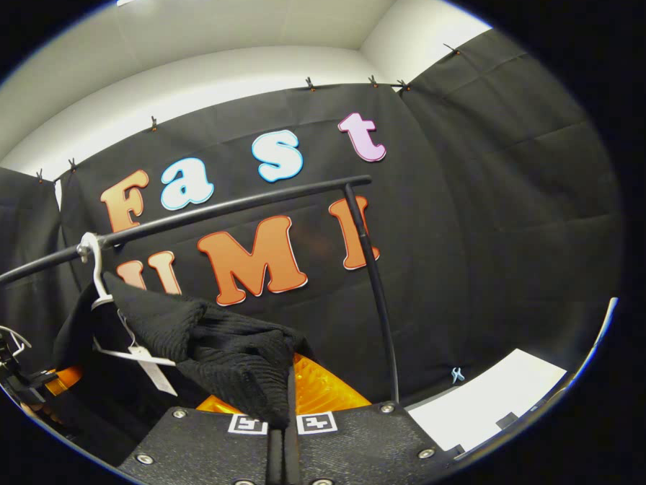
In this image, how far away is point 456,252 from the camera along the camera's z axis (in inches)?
44.60

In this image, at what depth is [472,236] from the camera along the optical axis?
3.613 feet

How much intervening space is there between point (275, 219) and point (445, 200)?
91.4 cm

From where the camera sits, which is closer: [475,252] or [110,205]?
[110,205]

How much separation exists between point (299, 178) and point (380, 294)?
71.5 cm

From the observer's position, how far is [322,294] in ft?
3.134

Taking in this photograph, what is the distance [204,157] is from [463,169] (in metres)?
1.319

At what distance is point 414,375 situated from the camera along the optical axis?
3.446ft

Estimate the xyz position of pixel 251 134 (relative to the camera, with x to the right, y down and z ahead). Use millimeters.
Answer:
(-304, -563, 911)

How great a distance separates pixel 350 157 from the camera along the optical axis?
1.013 metres

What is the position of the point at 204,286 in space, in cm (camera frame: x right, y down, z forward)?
(-48.4, 21.2, 84.8)

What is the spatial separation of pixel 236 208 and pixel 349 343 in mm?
928

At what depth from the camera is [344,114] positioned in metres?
1.019

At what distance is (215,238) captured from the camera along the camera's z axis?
85.7cm

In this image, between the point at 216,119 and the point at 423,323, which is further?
the point at 423,323

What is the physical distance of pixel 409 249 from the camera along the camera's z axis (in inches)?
41.67

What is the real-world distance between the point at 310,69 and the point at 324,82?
8.06 inches

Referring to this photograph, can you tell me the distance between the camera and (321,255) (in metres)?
0.959

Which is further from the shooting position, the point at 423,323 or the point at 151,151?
the point at 423,323

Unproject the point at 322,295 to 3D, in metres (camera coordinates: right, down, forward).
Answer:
(0.004, 0.253, 0.955)

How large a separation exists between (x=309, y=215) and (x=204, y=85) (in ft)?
3.642
